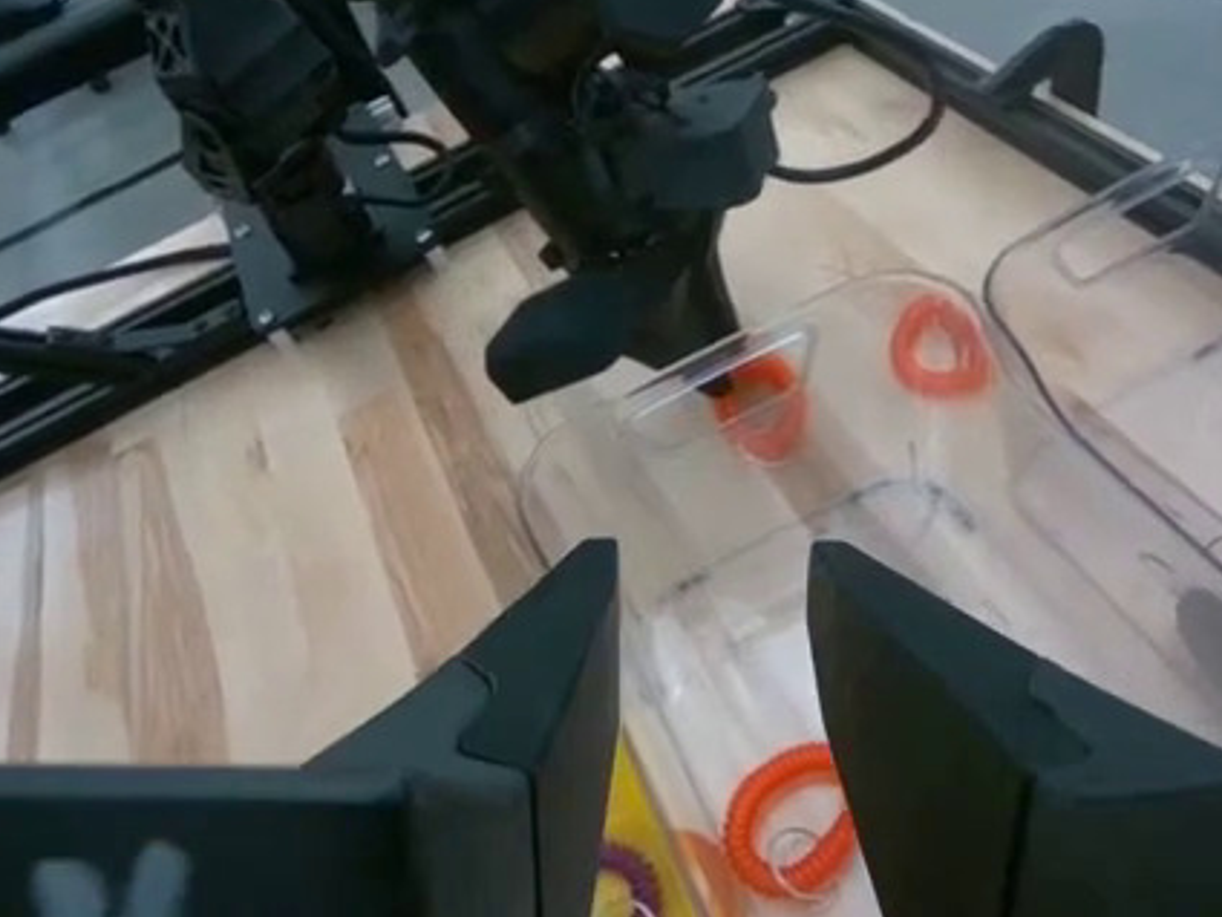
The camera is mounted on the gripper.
Pushing it toward the image centre, which direction does the orange coil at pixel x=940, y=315 go: right or left? Left.
In the picture, is moving to the orange coil from the centre a move away from or towards the left edge? Away from.
